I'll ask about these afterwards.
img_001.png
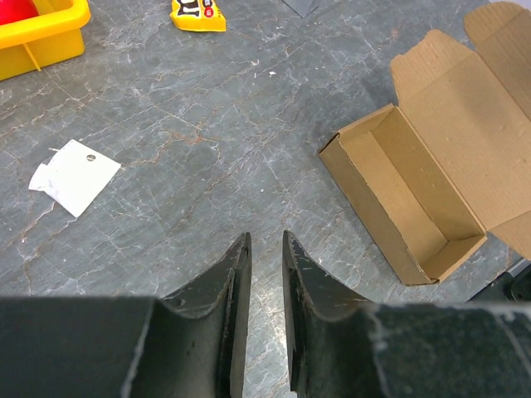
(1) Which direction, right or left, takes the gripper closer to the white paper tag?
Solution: left
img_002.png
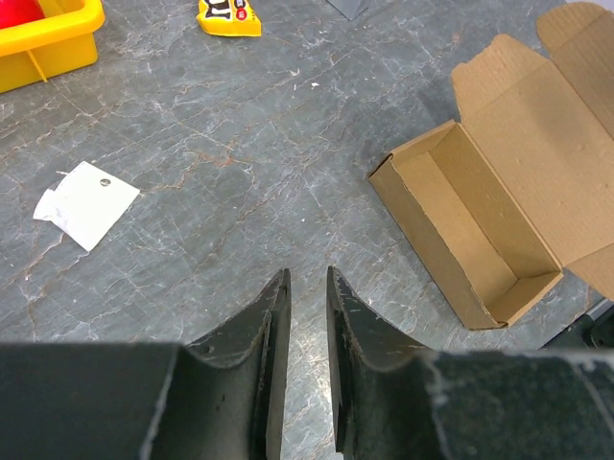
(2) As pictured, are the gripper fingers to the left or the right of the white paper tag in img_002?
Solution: right
